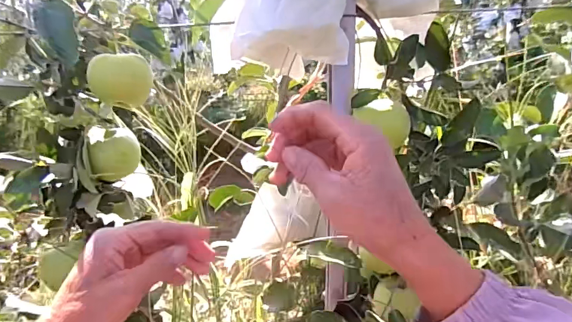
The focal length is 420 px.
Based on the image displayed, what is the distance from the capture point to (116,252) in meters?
0.317

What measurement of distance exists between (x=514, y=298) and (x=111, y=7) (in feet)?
1.496

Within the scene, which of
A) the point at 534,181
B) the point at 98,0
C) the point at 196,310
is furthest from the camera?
the point at 196,310

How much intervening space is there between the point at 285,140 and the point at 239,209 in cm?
41.5

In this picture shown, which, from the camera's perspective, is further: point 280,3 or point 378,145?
point 280,3

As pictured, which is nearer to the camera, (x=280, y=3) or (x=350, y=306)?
(x=280, y=3)

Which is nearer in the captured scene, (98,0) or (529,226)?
(98,0)

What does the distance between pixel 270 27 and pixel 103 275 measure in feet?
0.816

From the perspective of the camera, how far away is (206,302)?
2.203ft

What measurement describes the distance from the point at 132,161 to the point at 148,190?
103 millimetres

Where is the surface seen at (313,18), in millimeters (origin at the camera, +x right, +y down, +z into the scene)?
(25, -129, 377)

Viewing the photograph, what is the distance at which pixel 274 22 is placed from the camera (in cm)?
37.8

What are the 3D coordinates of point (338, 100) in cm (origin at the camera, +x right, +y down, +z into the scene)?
(5.9, -6.7, 46.3)

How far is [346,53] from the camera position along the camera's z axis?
0.443 metres

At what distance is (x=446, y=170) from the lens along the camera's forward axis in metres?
0.445

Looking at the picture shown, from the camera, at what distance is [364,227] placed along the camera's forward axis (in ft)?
0.889

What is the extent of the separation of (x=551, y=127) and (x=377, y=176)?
313 mm

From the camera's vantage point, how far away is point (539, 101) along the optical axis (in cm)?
63.3

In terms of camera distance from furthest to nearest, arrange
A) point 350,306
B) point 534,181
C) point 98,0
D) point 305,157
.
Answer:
point 350,306, point 534,181, point 98,0, point 305,157

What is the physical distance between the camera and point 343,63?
44.8 centimetres

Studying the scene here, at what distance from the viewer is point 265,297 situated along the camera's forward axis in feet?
2.319

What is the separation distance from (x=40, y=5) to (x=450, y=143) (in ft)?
1.258

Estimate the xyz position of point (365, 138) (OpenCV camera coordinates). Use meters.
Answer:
(0.052, -0.015, 0.274)
